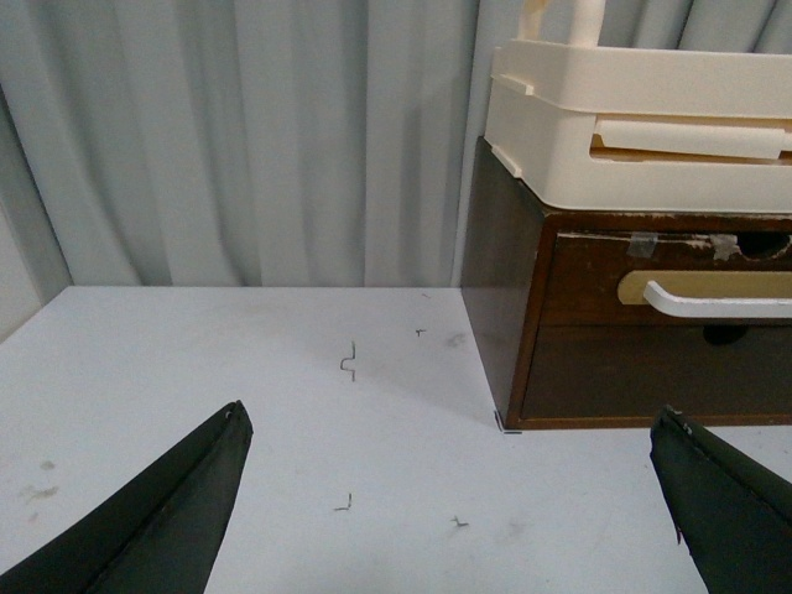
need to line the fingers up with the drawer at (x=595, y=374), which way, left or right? right
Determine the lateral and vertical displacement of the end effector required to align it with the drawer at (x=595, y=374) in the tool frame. 16.1 cm to the right, 19.0 cm down
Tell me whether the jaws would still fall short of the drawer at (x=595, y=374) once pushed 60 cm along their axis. no
